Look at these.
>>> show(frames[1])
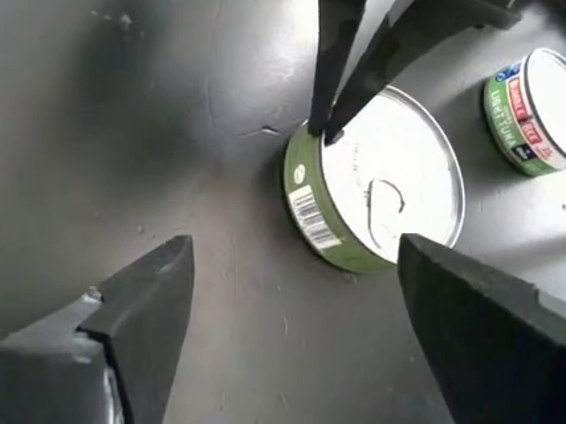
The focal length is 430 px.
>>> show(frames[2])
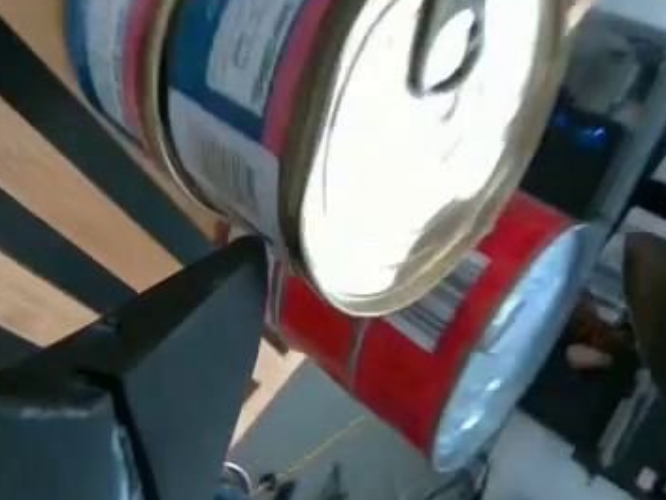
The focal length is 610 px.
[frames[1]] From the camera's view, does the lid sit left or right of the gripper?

right

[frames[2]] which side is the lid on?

right

